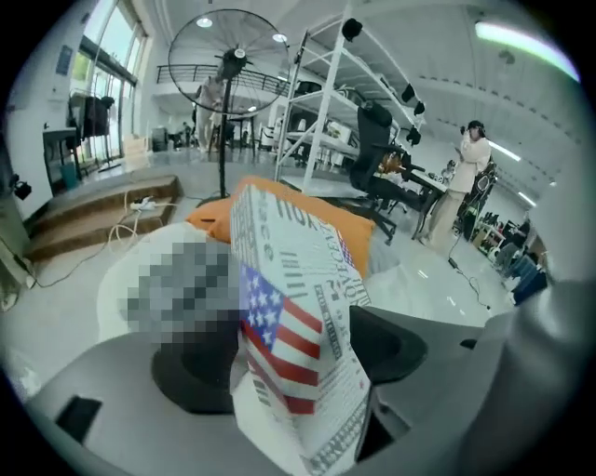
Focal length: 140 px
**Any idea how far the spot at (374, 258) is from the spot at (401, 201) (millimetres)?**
around 765mm

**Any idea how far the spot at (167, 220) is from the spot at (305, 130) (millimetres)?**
around 1881mm

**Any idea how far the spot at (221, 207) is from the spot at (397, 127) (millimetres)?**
around 2305mm

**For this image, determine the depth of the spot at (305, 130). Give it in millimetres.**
around 1615mm

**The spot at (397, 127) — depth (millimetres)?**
around 1352mm

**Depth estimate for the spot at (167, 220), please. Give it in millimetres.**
around 744mm

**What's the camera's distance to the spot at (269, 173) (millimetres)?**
around 1536mm

